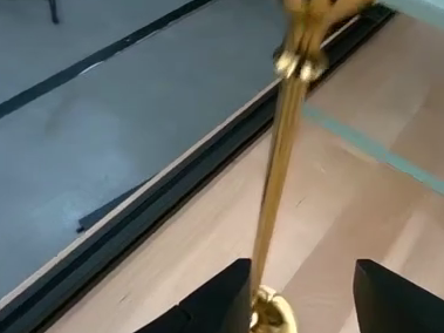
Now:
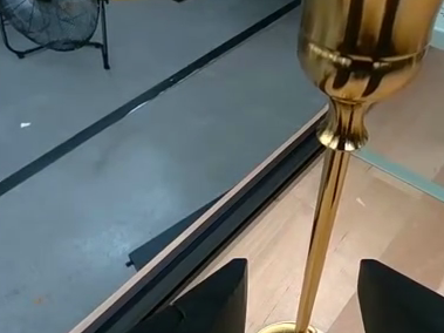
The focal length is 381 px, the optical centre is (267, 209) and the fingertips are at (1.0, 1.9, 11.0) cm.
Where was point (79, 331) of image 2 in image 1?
[6, 301]
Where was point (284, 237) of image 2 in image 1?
[241, 199]
